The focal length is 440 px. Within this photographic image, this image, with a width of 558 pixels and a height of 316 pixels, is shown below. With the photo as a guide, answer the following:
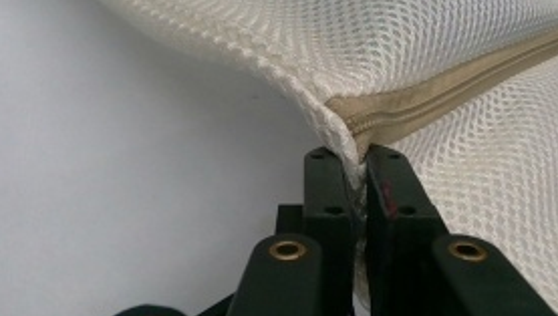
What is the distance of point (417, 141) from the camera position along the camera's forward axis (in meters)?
0.14

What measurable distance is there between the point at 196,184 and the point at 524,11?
6.11 inches

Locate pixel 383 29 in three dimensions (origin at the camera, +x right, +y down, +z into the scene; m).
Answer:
(0.031, -0.039, 0.129)

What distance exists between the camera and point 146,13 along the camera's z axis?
0.502 ft

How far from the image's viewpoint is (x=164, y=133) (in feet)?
0.61

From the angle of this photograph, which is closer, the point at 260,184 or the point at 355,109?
the point at 355,109

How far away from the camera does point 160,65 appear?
21.3cm

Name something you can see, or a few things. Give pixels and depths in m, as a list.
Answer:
- zipper [476,79]: 0.166 m

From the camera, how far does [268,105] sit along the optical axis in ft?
0.68

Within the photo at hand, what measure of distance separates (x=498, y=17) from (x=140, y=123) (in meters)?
0.15

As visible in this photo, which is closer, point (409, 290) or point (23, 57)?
point (409, 290)

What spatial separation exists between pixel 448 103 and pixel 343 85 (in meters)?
0.07

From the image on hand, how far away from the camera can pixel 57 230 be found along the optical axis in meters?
0.15

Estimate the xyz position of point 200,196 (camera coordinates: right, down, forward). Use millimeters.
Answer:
(-30, 15, 169)

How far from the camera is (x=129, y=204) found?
0.532 feet

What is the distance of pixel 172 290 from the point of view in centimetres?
14.3

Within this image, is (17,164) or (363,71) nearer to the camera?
(363,71)

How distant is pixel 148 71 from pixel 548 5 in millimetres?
191
